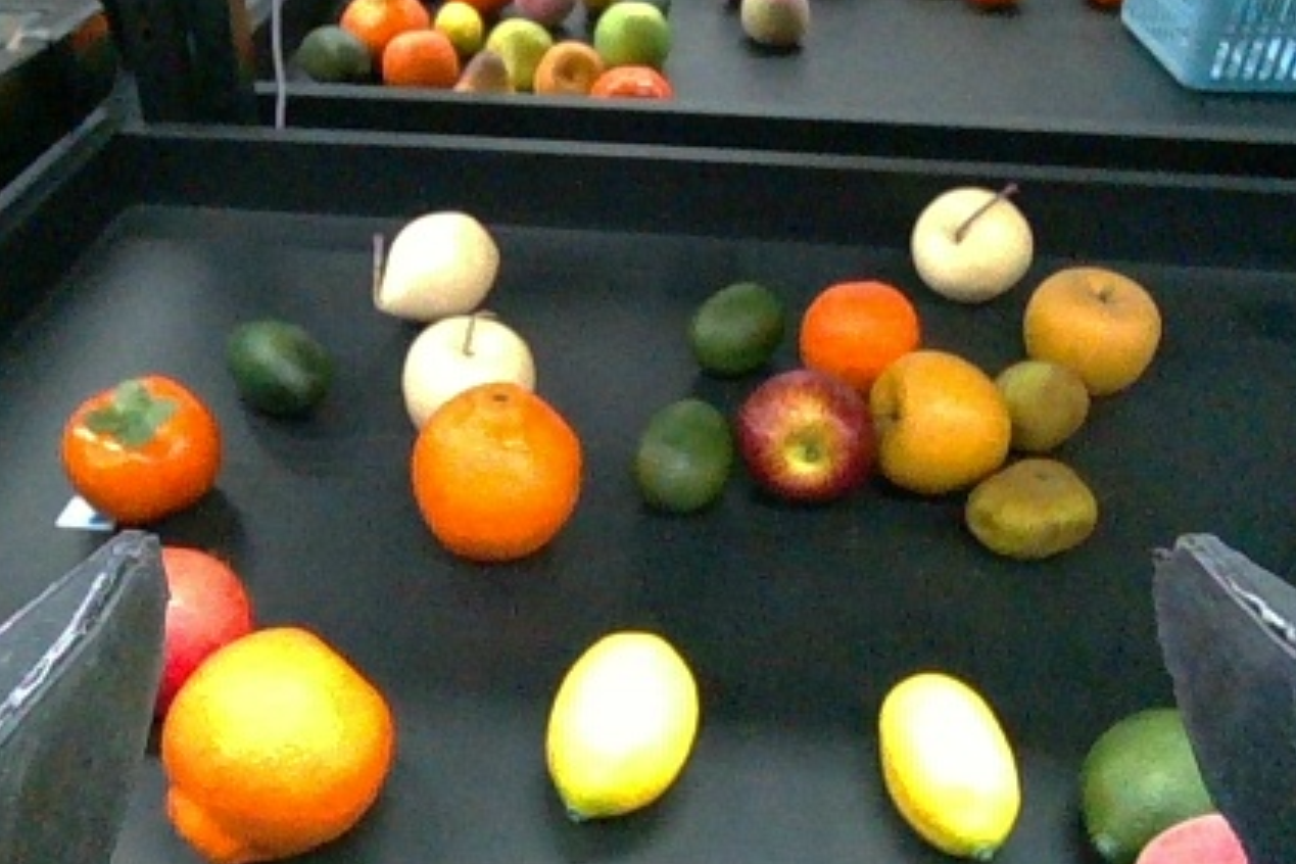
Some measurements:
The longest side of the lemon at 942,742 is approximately 8.5 cm.
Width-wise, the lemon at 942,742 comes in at 5.7 cm.
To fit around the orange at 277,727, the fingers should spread 9.9 cm.
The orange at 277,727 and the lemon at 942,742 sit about 29.6 cm from each other.
